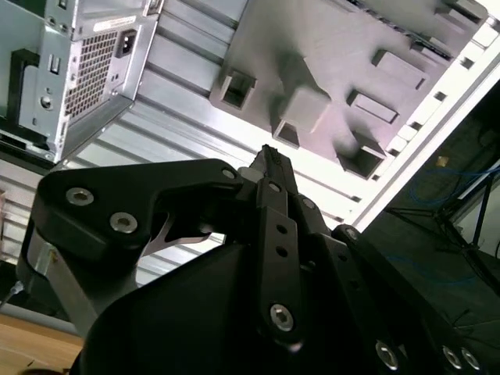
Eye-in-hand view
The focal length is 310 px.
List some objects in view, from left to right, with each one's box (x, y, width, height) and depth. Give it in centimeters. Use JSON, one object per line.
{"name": "metal computer case", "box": [0, 0, 163, 163], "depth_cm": 18.2}
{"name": "gray plastic tray", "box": [210, 0, 278, 161], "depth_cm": 31.6}
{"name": "black metal stand", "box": [384, 173, 116, 124], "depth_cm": 118.5}

